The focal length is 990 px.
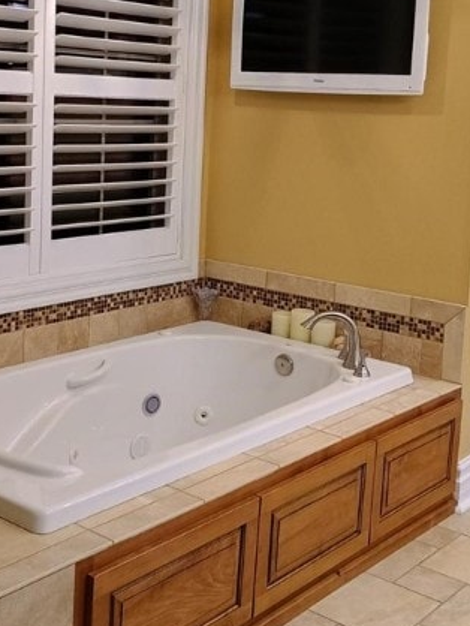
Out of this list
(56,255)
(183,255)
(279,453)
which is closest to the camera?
(279,453)

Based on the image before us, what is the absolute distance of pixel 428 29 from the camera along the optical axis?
11.5ft

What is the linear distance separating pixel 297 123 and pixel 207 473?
1.71 meters

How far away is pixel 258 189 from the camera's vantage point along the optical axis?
4070 mm

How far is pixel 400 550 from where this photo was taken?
3462 mm

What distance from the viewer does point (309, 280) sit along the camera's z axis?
399 cm

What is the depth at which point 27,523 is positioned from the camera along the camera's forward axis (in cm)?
233

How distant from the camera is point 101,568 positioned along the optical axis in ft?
7.48

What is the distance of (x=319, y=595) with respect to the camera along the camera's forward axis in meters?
3.09

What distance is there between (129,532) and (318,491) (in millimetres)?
808

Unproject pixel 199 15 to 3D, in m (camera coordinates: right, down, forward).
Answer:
(-0.14, -1.20, 3.94)

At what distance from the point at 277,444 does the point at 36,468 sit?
77 centimetres

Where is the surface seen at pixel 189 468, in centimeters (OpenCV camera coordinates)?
(-12, 41, 270)

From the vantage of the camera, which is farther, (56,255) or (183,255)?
(183,255)

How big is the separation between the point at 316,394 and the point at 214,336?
74cm

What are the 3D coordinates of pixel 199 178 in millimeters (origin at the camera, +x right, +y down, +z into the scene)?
(-147, -562, 4142)

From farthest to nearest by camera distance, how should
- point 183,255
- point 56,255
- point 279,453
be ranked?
1. point 183,255
2. point 56,255
3. point 279,453

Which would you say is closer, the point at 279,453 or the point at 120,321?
the point at 279,453

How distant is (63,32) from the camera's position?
11.1 ft

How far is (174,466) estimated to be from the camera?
265cm

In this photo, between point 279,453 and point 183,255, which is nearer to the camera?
point 279,453

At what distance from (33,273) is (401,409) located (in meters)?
1.33

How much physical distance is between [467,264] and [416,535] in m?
0.96
